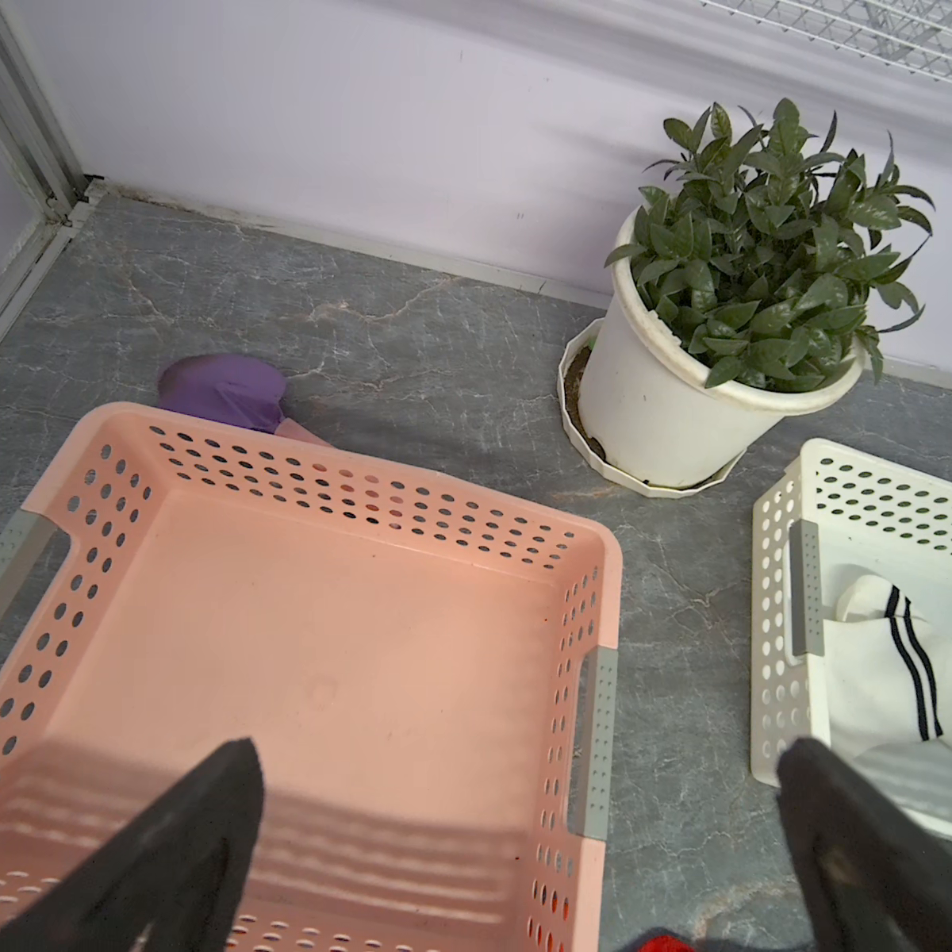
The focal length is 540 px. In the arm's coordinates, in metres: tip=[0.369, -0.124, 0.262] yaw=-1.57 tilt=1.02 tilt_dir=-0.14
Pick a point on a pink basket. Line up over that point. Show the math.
Pink basket: pixel (352, 473)
Spot straight below the gripper: (416, 795)
Error right in the image ≈ -0.053 m
Error up in the image ≈ 0.150 m
Image right, in the arm's axes = (cos(yaw), sin(yaw)) = (cos(-1.57), sin(-1.57)) = (0.001, -1.000)
Image up, in the arm's axes = (-sin(yaw), cos(yaw)) = (1.000, 0.001)
Move = error right × image right + error up × image up = -0.053 × (0.001, -1.000) + 0.150 × (1.000, 0.001) = (0.150, 0.053) m
Target = tip + move = (0.369, -0.124) + (0.150, 0.053) = (0.519, -0.071) m
Distance to move = √(0.150² + 0.053²) = 0.159 m
Lined up to begin with (within 0.02 m)? 0.159 ≥ 0.02, so no
